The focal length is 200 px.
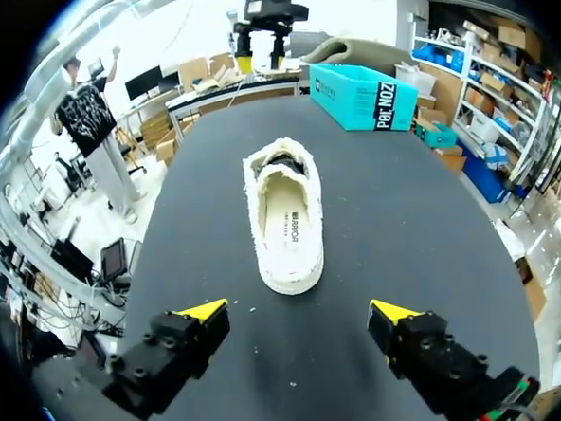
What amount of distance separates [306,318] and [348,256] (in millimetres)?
95

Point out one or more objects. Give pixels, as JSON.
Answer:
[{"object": "insole", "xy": [288, 223]}]

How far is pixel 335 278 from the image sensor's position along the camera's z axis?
0.22 metres

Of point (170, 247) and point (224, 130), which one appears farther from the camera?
point (224, 130)

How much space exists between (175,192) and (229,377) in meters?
0.35

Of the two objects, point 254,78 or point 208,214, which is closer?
point 208,214

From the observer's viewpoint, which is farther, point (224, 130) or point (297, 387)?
point (224, 130)

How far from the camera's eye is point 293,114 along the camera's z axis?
1.913ft

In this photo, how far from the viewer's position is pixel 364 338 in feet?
0.55

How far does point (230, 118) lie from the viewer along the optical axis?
0.62m

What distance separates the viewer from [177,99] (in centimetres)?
124.1

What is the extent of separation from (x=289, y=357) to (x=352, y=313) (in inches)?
3.40

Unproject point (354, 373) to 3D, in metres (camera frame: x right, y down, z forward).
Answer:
(0.074, 0.166, 0.143)

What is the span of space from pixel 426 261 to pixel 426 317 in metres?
0.21

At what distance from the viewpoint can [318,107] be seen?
0.62 m

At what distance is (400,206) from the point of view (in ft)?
0.94

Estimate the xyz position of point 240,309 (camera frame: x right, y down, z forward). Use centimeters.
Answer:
(-4.9, 11.4, 20.9)

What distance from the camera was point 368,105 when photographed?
416 millimetres
